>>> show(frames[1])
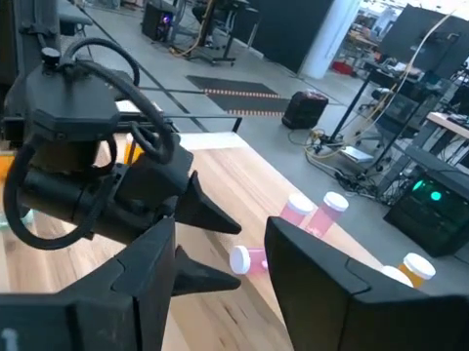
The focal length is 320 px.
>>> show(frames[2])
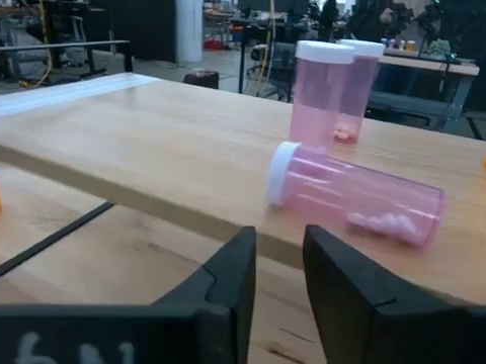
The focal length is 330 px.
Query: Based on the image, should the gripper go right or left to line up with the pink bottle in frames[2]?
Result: right
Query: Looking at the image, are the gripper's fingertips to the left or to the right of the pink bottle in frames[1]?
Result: left
